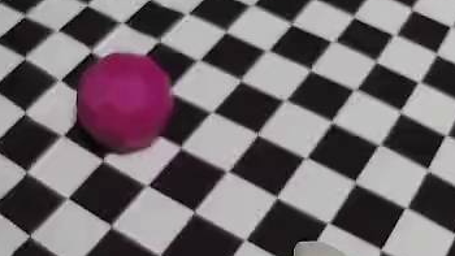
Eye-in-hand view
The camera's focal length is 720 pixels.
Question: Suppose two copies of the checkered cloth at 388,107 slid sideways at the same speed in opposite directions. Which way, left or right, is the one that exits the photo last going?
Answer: left

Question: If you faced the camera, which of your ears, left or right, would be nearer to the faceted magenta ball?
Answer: right

